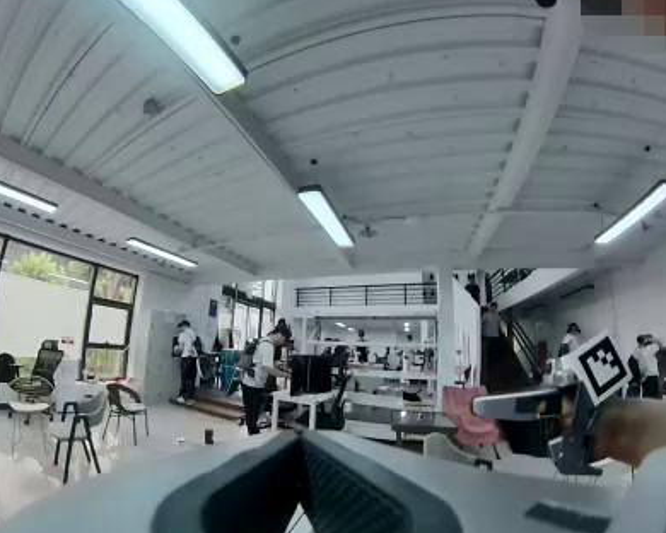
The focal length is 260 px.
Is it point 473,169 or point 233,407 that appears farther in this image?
point 233,407

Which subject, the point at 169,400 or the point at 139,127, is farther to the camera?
the point at 169,400

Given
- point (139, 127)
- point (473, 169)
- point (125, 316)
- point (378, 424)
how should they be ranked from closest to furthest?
point (139, 127)
point (473, 169)
point (378, 424)
point (125, 316)

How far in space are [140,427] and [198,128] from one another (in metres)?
3.65

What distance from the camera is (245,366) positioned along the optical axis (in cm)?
276.9

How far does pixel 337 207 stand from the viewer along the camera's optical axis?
2.97 metres

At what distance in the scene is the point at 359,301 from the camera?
4.93 metres

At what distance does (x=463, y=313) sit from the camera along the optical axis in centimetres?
575.3

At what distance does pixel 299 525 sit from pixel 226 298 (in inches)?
192.98

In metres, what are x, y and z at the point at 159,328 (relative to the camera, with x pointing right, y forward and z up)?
(-3.225, 4.042, -1.093)

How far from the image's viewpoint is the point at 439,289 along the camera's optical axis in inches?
154.03

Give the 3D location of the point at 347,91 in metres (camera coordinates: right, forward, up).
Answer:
(0.118, 1.575, 1.144)

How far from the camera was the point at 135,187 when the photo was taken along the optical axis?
7.618 feet

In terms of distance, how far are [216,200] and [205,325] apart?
3341 mm

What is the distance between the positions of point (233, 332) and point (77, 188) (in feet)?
12.06

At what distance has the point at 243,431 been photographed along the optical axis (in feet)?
9.98

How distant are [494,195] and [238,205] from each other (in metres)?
2.77

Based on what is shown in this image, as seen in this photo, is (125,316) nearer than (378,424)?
No

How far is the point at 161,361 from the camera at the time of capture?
3.94m

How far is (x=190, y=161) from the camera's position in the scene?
2.10 metres

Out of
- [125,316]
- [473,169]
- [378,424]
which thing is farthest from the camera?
[125,316]

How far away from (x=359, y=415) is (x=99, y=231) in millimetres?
5165

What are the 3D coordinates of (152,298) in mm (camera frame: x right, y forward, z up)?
(-3496, 4262, -527)
